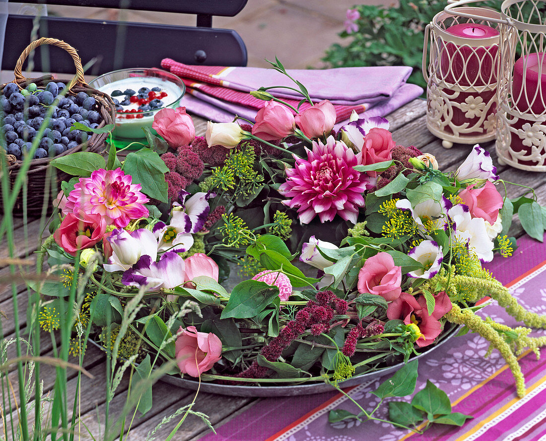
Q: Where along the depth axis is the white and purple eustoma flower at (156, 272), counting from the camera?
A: 87.1cm.
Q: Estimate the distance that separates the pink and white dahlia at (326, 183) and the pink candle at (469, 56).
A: 31.9cm.
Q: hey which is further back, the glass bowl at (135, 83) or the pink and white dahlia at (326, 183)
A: The glass bowl.
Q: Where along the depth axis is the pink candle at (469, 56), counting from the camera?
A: 113.0cm.
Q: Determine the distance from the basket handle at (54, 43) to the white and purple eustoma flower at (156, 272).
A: 37.2cm.
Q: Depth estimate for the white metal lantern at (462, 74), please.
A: 115.1cm.
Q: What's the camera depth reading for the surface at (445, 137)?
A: 122.5cm.
